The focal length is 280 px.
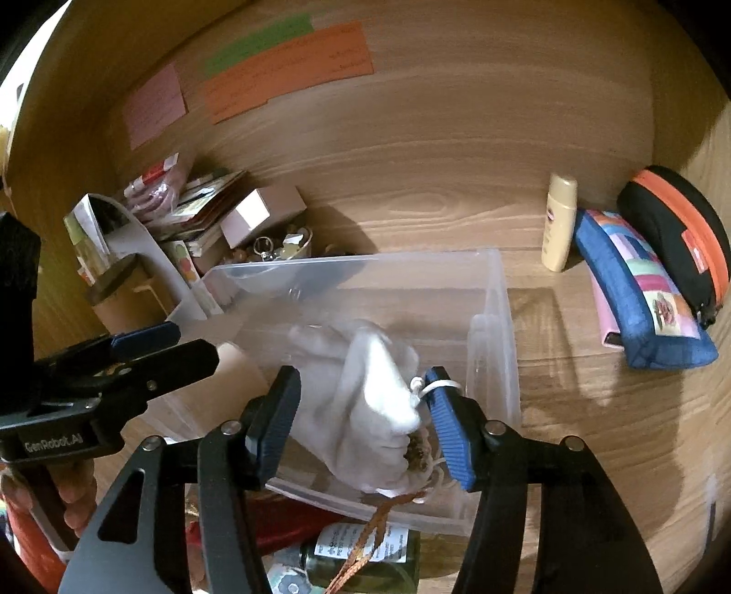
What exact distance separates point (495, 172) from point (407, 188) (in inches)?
3.79

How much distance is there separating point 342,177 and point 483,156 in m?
0.15

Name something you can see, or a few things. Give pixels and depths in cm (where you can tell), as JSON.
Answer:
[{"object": "cream lotion bottle", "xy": [558, 223], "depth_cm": 21.4}, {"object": "black-and-orange case", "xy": [675, 232]}, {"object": "blue patchwork pouch", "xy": [639, 291]}, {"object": "green bottle", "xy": [365, 548]}, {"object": "white drawstring pouch", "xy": [374, 401]}]

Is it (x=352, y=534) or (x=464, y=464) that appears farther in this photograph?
(x=352, y=534)

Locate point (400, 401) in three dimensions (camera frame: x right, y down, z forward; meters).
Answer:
(0.017, 0.041, 0.112)

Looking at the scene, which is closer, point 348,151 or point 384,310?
point 384,310

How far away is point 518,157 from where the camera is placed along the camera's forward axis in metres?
0.22

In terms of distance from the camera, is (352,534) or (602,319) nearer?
(352,534)

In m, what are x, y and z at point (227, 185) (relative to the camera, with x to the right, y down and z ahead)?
(-0.152, -0.135, 0.275)

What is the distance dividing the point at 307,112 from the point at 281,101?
0.109 feet

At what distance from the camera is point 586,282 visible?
0.741ft

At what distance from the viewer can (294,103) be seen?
0.777 feet

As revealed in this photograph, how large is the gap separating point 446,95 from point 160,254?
33.8 cm

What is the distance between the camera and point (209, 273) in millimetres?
248

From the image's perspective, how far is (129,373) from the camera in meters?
0.08

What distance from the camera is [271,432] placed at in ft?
0.25

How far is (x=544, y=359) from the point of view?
0.597ft

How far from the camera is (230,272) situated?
248 mm
